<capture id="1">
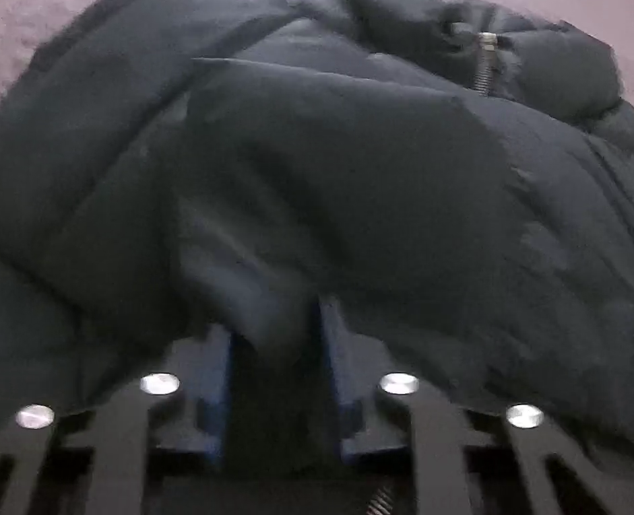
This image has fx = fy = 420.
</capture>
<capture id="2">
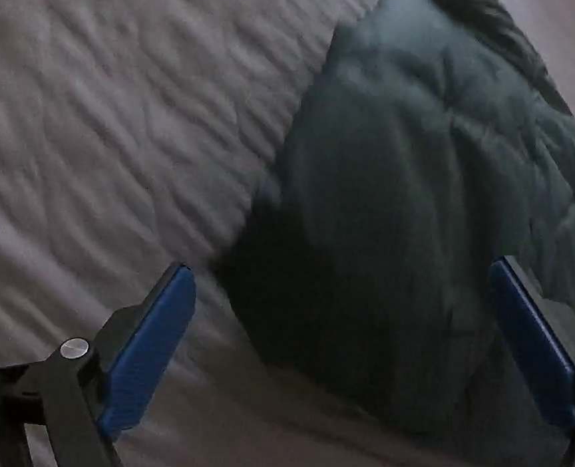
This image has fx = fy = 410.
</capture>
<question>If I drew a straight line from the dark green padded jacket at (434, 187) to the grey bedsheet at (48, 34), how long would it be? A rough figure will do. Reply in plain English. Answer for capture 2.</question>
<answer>About 20 centimetres.</answer>
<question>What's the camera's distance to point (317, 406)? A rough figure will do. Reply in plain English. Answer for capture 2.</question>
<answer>19 centimetres or so.</answer>
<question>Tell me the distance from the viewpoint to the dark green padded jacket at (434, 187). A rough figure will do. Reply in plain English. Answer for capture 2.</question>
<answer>That's 17 centimetres.</answer>
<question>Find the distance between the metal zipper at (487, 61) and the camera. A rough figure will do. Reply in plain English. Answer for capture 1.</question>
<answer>Roughly 23 centimetres.</answer>
